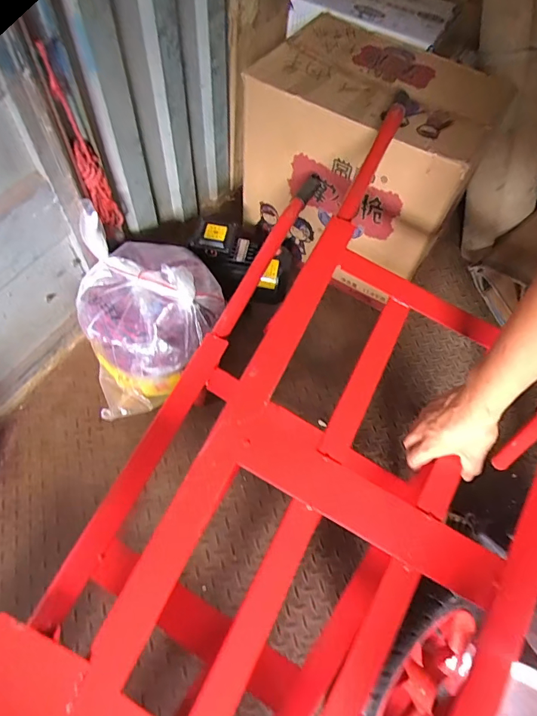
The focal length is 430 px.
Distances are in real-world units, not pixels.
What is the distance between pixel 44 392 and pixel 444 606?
40.34 inches

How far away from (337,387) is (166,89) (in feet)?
2.905

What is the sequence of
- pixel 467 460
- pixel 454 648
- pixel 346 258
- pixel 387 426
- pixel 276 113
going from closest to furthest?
pixel 467 460 < pixel 346 258 < pixel 454 648 < pixel 276 113 < pixel 387 426

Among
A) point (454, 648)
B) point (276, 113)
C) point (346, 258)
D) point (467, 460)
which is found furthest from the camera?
point (276, 113)

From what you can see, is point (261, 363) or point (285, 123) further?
point (285, 123)

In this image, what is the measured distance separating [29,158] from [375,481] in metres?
0.877

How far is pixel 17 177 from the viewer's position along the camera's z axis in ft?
2.803

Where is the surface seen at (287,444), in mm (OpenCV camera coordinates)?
(25, 112, 562)

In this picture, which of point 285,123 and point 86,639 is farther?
point 285,123

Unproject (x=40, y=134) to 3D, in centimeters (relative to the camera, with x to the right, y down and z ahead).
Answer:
(-42.8, -42.2, 81.5)

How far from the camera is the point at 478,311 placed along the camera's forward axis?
1.385 m

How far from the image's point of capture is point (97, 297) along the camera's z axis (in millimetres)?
1044

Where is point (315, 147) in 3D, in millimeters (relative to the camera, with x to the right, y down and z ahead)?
(124, -560, 1142)

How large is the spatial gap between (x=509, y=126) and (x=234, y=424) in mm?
1036

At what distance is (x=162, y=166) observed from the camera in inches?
47.48

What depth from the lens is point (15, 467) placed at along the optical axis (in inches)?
40.72

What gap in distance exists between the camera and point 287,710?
0.629m

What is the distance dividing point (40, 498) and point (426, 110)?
1.269m

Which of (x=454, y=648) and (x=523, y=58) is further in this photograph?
(x=523, y=58)

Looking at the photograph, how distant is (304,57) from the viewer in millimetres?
1051

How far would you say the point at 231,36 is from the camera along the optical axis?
1.153m

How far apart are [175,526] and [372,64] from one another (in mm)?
1134

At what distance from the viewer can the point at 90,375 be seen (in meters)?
1.191
